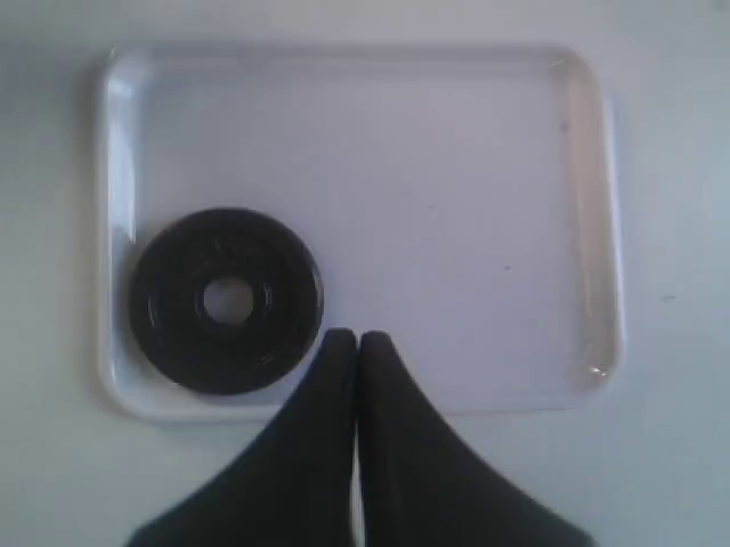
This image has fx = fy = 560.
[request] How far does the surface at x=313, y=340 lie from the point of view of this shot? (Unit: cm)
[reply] Roughly 28.6 centimeters.
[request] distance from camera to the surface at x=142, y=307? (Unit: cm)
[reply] Roughly 28.3 centimeters.
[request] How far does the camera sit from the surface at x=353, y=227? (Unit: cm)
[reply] Roughly 30.8 centimeters.
